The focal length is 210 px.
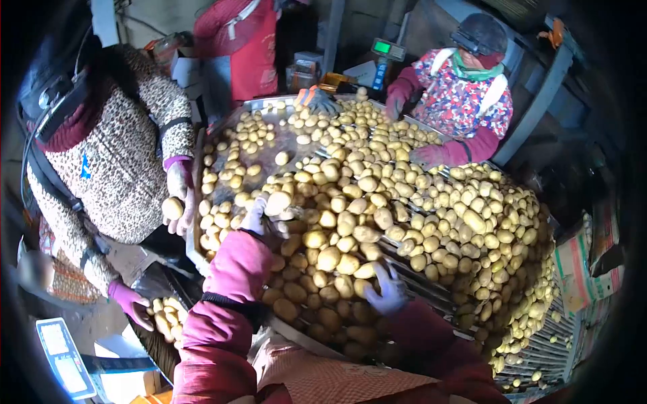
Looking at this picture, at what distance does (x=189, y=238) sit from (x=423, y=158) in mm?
792

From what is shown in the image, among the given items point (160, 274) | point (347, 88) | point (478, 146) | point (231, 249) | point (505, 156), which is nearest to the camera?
point (231, 249)

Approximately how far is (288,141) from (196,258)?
512 mm

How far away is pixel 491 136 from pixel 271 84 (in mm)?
1239

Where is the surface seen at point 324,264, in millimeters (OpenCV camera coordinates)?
(15, 144, 442)

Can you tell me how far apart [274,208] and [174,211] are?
221 mm

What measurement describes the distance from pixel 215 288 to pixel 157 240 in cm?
65.0

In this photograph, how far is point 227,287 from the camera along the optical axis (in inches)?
10.89

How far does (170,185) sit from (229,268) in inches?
9.70

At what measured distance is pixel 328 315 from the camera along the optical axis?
1.316ft

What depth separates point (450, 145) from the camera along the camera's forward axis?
671 millimetres

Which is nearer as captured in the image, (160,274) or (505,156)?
(160,274)

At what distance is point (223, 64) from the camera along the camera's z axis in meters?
0.835

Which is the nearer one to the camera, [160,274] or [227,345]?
[227,345]

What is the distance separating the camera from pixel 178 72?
1377 mm

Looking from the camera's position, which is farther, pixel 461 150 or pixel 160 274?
pixel 461 150

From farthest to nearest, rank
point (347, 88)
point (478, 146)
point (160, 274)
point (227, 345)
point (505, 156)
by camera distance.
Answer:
point (347, 88), point (505, 156), point (478, 146), point (160, 274), point (227, 345)

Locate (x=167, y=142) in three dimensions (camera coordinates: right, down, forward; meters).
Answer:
(-0.352, -0.132, 0.381)

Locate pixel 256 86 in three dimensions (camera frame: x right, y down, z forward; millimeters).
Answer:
(-358, -655, 1053)

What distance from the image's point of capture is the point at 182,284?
0.557 meters

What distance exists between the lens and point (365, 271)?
45.7cm

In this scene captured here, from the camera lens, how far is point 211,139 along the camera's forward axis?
709 millimetres

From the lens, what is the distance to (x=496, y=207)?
480 millimetres
